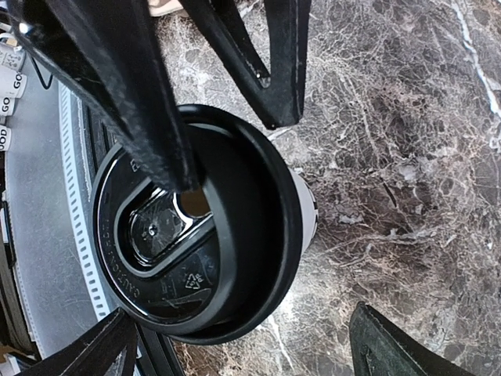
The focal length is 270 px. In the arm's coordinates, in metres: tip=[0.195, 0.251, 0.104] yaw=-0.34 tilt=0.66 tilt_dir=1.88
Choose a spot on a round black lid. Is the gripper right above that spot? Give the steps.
Round black lid: pixel (195, 235)
Where the gripper would land: (244, 324)
Offset right in the image ≈ -0.004 m
Offset up in the image ≈ 0.037 m
Image right, in the arm's axes = (cos(yaw), sin(yaw)) = (cos(-0.34), sin(-0.34)) = (0.943, -0.333)
Image up, in the arm's axes = (-sin(yaw), cos(yaw)) = (0.333, 0.943)
Move = offset right × image right + offset up × image up = -0.004 × (0.943, -0.333) + 0.037 × (0.333, 0.943) = (0.009, 0.036) m
New position = tip + move = (0.195, 0.251) + (0.009, 0.036) = (0.204, 0.287) m
Distance to move = √(0.009² + 0.036²) = 0.037 m
Lined up (within 0.02 m)? 0.037 ≥ 0.02, so no
